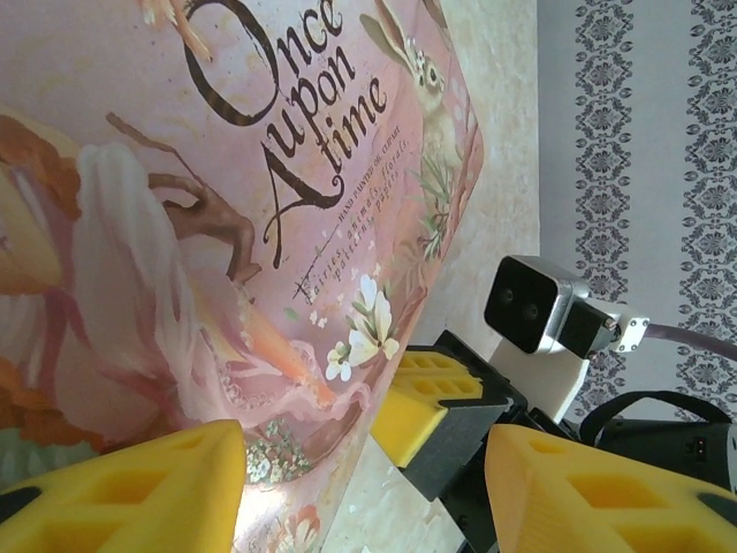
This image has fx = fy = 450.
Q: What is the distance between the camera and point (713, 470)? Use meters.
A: Somewhere near 0.212 m.
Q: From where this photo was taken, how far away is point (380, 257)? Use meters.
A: Approximately 0.150 m.
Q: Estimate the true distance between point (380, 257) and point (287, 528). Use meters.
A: Just about 0.083 m.
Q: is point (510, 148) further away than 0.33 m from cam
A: Yep
